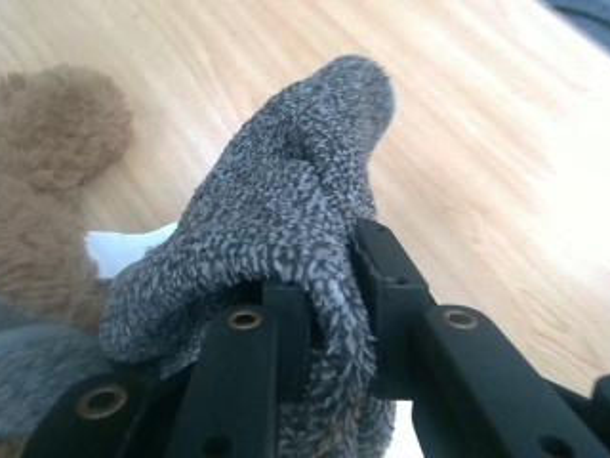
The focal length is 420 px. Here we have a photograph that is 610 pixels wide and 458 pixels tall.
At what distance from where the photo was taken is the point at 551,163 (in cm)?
30.2

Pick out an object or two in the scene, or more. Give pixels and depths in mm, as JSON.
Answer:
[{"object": "grey knit", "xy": [286, 201], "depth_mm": 95}, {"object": "white label", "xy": [122, 250], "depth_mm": 246}]

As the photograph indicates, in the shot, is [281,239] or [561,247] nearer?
[281,239]

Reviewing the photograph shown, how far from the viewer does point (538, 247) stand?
27.7 cm

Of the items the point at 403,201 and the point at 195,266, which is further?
the point at 403,201

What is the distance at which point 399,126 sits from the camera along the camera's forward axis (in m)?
0.302

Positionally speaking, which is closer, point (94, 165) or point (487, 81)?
point (94, 165)

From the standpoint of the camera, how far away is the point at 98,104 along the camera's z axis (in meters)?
0.244

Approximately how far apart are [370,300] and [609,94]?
0.355 meters

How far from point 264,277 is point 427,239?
0.208 metres

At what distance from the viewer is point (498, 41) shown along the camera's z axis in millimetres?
341

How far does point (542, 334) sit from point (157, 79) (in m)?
0.309

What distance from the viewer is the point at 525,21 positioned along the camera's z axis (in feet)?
1.154

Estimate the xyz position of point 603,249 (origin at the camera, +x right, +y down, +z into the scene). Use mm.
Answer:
(197, 13, 280)

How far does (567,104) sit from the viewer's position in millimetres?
323

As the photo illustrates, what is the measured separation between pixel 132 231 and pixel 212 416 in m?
0.226

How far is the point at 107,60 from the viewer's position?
300 mm

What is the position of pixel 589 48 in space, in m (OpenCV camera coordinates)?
(0.233, -0.148, 0.346)
